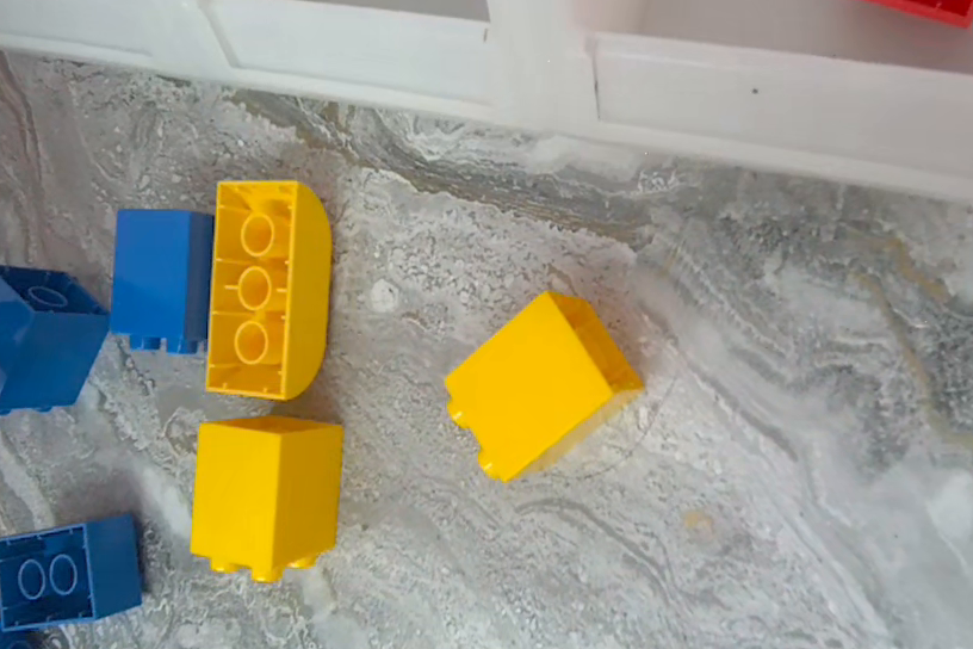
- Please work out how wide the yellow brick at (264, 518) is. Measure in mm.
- 43mm
